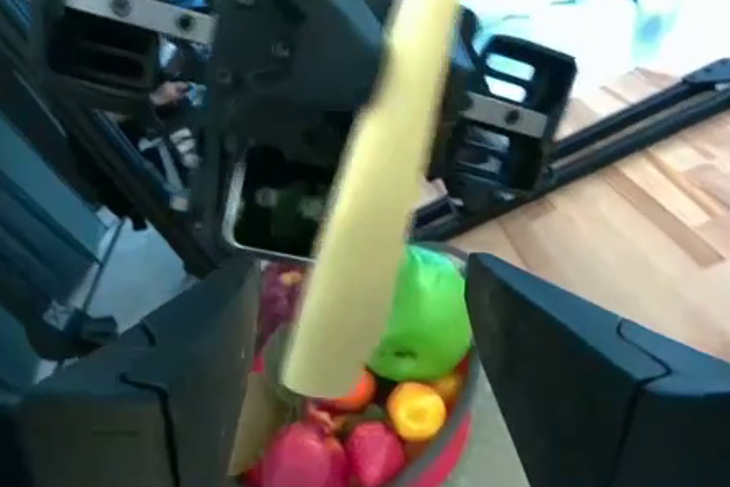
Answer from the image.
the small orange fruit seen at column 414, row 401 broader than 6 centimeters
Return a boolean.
false

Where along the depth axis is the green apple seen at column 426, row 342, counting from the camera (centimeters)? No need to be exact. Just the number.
29

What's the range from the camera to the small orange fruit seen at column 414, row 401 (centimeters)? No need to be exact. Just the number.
29

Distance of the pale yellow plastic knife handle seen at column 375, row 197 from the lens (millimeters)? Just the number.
113

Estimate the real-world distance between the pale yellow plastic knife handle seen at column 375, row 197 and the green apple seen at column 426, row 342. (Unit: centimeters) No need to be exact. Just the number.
20

